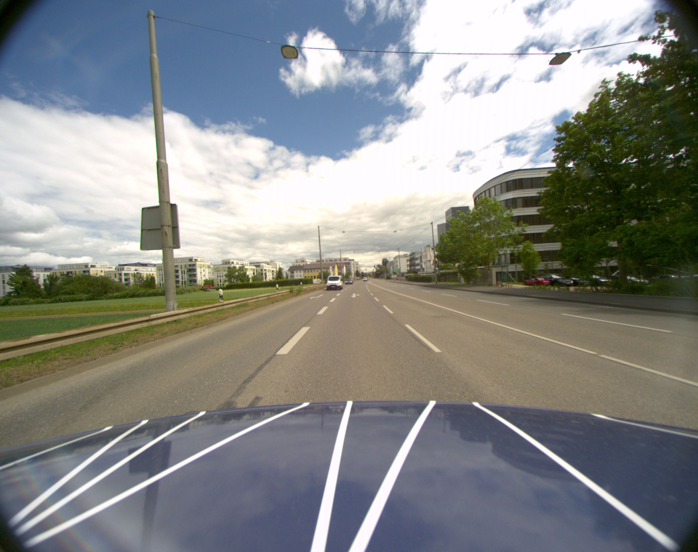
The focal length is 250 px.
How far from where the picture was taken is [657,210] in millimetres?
15551

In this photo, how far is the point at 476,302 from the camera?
1439cm

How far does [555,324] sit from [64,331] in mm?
30108

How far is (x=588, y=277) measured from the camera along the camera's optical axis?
15.6 m

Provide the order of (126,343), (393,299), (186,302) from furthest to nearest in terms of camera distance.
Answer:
(186,302), (393,299), (126,343)

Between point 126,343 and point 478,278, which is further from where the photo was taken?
point 478,278

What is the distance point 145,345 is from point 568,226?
75.5ft

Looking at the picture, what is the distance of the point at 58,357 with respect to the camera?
474 centimetres

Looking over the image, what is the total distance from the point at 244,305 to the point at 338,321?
5.98 meters

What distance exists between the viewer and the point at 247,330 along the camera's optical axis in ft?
27.3

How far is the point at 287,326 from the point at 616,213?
19.7 m

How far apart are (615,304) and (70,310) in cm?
6788

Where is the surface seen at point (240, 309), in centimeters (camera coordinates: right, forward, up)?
(-543, 1216, -152)

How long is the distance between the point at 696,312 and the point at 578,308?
10.2 feet

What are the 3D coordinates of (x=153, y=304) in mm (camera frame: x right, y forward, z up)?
(-35503, 44311, -4600)

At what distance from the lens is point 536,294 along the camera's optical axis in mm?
16241

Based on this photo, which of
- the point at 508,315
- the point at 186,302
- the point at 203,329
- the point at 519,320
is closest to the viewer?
the point at 203,329

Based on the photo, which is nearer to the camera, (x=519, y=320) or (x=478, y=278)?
(x=519, y=320)

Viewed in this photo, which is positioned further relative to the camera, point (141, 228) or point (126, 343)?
point (141, 228)

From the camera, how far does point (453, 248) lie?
94.5 ft

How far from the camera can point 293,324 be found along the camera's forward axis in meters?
9.40

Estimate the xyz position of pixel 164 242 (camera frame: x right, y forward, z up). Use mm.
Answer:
(-5969, 7856, 1153)

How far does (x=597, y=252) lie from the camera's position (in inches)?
559
